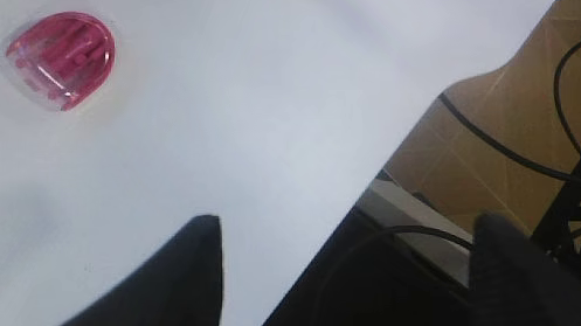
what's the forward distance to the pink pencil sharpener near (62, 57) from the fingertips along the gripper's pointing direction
Approximately 14.2cm
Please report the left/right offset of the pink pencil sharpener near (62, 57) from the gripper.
Left: 12.4cm
